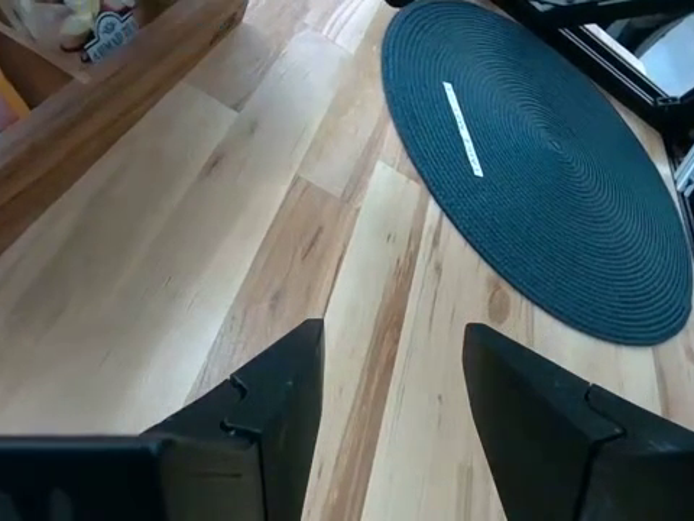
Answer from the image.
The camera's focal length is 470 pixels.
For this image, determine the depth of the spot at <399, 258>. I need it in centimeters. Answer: The depth is 28.9 cm.
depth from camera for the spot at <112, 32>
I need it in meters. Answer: 0.206 m.
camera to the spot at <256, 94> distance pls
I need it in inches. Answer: 11.7 in, roughly.
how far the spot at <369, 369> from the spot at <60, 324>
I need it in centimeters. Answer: Just about 13.9 cm.
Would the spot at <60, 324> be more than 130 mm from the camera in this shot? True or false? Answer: True
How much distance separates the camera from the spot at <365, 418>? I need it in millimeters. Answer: It's 226 mm away.
